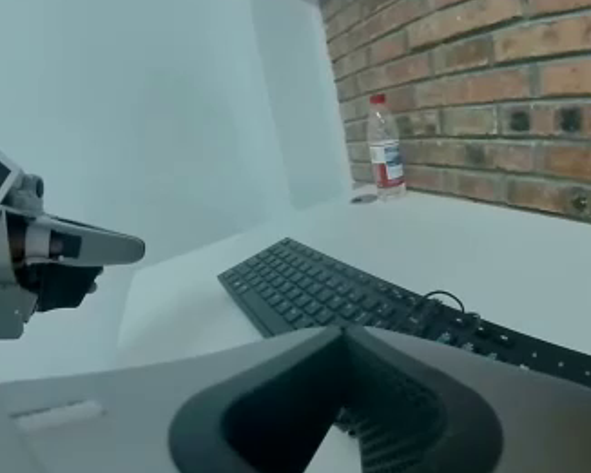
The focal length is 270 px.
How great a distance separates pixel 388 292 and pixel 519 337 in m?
0.123

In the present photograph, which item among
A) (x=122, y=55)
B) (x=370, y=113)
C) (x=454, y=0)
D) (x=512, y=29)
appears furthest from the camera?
(x=122, y=55)

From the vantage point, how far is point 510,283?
0.236 metres

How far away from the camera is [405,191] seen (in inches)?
21.52

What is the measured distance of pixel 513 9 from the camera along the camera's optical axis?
0.230 metres

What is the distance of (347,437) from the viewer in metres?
0.168

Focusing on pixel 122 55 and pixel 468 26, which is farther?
pixel 122 55

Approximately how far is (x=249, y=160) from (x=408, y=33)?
56.6 cm

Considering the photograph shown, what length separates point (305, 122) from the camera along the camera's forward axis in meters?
0.716

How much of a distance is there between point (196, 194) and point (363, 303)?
67.7cm

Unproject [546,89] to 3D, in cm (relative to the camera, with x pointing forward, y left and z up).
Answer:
(24.5, -33.8, 19.5)

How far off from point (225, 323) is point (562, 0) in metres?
0.592

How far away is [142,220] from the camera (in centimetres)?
76.6

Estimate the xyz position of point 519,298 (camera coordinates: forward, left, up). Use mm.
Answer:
(214, -213, -68)

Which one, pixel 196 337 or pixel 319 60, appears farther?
pixel 319 60

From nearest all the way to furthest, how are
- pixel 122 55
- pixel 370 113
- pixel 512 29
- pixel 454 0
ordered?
pixel 512 29 → pixel 454 0 → pixel 370 113 → pixel 122 55

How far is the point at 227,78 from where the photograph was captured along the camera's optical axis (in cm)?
73.4

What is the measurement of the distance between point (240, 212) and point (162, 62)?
1.625 ft

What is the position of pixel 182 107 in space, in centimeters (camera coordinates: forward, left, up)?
(71.9, 33.2, 35.2)

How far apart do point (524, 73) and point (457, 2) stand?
170 millimetres

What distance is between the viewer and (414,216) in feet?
1.507

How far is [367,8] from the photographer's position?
0.474 m

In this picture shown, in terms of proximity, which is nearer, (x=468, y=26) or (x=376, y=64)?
(x=468, y=26)
